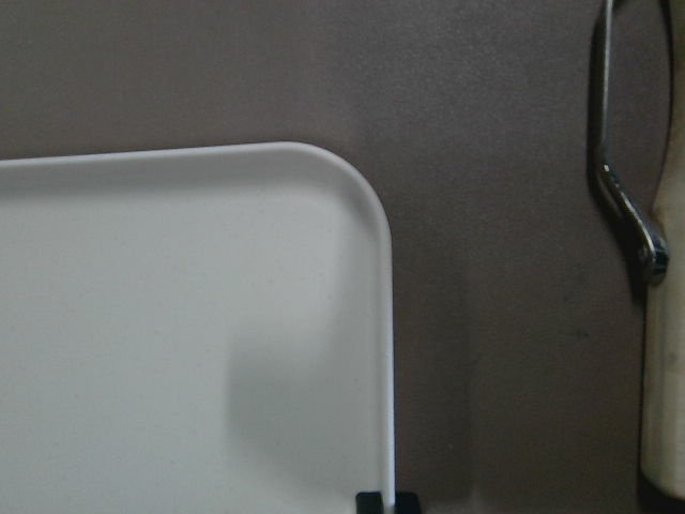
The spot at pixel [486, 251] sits 0.153 metres from the camera.
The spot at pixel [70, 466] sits 0.174 metres from the camera.
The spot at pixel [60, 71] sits 0.188 metres from the camera.
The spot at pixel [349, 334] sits 0.162 metres from the camera.
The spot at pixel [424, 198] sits 0.158 metres from the camera.
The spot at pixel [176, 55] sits 0.179 metres from the camera.
